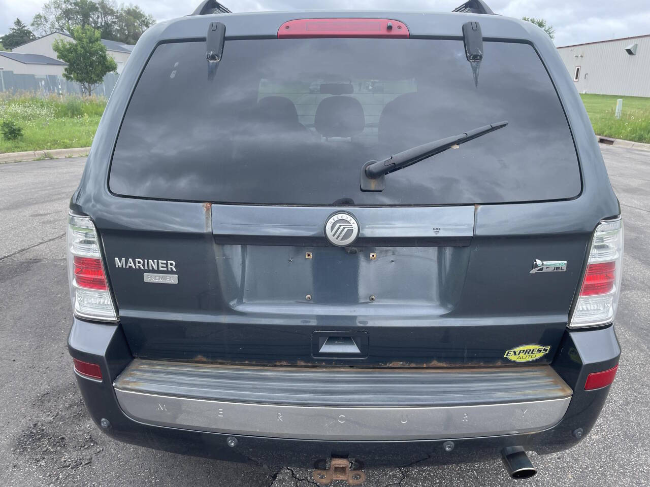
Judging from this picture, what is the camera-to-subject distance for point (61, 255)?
226 inches

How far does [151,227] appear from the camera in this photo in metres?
1.82

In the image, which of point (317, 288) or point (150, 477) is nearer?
point (317, 288)

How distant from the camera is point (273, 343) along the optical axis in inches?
74.8

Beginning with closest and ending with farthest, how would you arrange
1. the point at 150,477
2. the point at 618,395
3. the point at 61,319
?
the point at 150,477 → the point at 618,395 → the point at 61,319

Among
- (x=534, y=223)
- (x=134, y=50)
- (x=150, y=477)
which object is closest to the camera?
(x=534, y=223)

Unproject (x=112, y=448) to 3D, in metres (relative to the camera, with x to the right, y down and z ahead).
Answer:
(-1.14, 1.10, 2.70)

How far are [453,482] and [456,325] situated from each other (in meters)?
1.08

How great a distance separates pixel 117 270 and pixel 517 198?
150 centimetres

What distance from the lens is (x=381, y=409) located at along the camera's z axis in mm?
1755

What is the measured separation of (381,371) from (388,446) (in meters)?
0.27

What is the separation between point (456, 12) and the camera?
207cm

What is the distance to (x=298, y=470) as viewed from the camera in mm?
2537

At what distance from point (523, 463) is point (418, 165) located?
3.89 feet

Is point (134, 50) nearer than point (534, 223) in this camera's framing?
No

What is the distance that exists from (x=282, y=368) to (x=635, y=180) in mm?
10972

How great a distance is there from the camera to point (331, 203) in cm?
178

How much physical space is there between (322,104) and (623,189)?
949 cm

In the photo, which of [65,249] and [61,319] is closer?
[61,319]

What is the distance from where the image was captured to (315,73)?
198 centimetres

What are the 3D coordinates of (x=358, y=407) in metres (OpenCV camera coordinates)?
(0.12, 0.58, 1.76)

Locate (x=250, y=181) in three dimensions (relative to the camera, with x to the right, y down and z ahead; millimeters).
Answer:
(-271, -223, 1812)

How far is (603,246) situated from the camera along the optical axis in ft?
6.07
